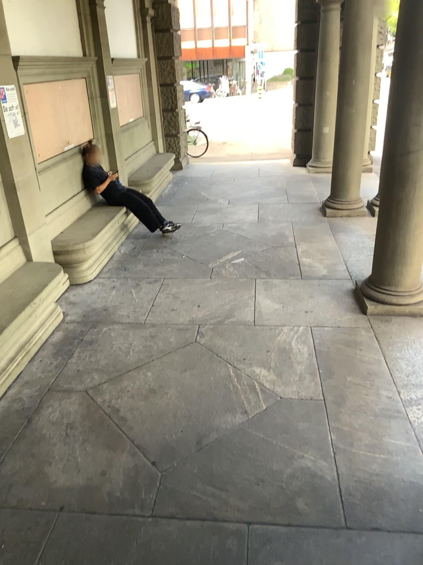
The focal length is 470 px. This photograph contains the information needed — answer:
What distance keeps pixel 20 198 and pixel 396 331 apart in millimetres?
3487

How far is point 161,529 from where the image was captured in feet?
7.64

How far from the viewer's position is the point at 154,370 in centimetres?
358

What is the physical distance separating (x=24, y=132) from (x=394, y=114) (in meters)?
3.16

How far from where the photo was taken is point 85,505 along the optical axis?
248cm

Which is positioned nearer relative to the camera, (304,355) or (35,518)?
(35,518)

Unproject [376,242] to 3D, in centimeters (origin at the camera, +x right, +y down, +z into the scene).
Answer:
(146, -29, 412)

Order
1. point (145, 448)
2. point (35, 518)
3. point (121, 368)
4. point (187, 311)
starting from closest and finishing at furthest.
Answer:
point (35, 518) < point (145, 448) < point (121, 368) < point (187, 311)

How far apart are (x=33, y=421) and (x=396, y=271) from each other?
3131 millimetres

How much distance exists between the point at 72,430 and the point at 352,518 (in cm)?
174

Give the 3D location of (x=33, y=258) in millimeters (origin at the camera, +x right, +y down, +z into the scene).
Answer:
(-1699, -173, 4488)

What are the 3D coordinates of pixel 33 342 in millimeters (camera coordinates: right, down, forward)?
(-1388, 513, 3666)

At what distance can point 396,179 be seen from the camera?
3.83m

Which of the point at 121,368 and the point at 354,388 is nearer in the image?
the point at 354,388

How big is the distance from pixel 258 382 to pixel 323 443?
28.3 inches

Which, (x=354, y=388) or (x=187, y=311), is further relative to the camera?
(x=187, y=311)

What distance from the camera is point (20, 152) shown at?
4.13 m

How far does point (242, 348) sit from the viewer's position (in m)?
3.82

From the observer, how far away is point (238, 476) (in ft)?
8.61

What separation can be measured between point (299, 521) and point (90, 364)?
6.59ft

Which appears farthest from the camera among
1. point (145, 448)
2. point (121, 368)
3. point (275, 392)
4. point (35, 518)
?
point (121, 368)

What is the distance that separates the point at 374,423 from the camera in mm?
2961

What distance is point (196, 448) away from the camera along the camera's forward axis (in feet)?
9.29
